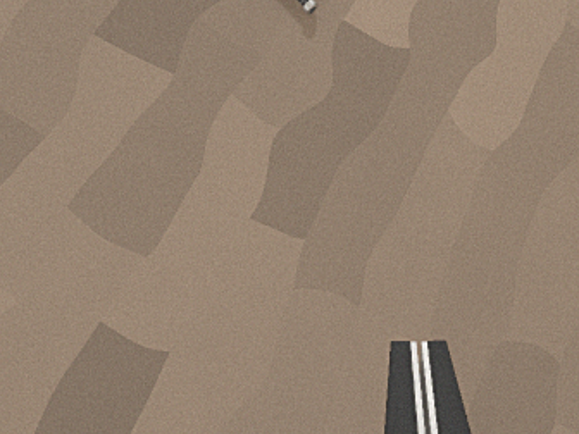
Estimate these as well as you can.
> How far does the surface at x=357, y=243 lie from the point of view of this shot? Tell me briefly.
The surface at x=357, y=243 lies at roughly 8.1 in from the camera.
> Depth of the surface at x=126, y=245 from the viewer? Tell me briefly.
From the viewpoint of this photo, the surface at x=126, y=245 is 8.1 in away.
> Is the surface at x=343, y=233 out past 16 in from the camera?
No
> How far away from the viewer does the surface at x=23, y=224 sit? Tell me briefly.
The camera is separated from the surface at x=23, y=224 by 8.1 in.
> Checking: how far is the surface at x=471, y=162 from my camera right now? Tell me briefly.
The z-distance from the camera to the surface at x=471, y=162 is 8.3 in.
